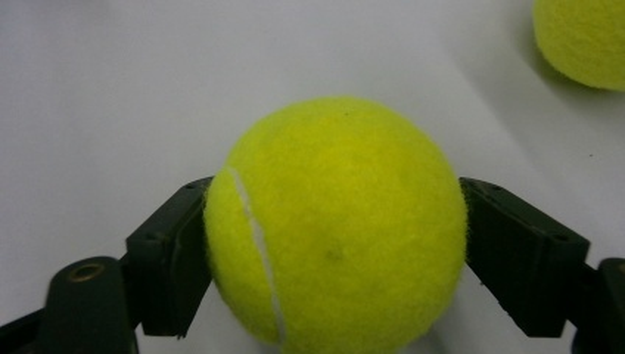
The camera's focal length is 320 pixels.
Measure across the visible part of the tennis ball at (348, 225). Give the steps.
Actual size ≈ 4.9 cm
Opposite edges: (205, 225), (465, 225)
Size in pixels = 465 − 205 = 260 px
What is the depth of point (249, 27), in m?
0.152
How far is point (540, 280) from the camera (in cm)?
6.5
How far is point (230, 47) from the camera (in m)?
0.149
